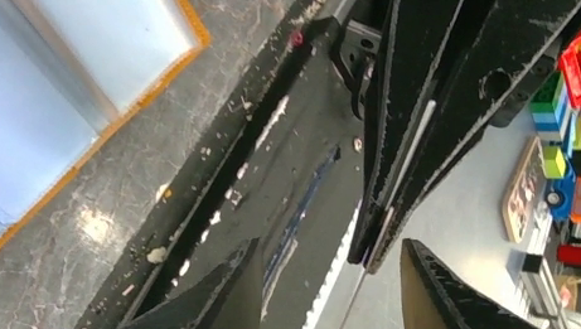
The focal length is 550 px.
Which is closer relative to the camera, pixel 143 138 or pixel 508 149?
pixel 143 138

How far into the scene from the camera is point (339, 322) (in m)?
0.409

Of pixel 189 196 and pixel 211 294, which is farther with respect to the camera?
pixel 189 196

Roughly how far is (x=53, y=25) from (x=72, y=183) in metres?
0.068

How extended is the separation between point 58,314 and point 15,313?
0.019 m

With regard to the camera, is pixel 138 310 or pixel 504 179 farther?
pixel 504 179

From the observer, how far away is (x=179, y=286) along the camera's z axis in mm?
298

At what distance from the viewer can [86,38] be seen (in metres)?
0.243

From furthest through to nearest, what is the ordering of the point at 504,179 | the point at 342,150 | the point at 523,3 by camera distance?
1. the point at 504,179
2. the point at 342,150
3. the point at 523,3

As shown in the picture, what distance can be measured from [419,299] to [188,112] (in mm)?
209

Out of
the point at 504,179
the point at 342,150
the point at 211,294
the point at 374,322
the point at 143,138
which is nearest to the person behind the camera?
the point at 211,294

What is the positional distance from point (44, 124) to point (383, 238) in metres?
0.147

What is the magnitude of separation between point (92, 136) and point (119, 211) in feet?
0.136

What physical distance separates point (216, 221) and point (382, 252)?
0.481 ft

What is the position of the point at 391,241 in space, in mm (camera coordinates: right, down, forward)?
(35, 27, 188)

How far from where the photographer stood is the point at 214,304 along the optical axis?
0.095 metres

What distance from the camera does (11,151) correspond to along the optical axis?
22.4 centimetres

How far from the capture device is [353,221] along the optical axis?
41.7 centimetres

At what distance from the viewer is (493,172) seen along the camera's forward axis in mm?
638

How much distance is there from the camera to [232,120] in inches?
12.95

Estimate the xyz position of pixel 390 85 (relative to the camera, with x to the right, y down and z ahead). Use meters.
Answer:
(0.032, -0.025, 0.172)

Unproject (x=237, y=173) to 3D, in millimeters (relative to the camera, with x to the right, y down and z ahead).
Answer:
(-31, 5, 329)

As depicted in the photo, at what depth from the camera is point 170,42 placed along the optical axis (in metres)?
0.275
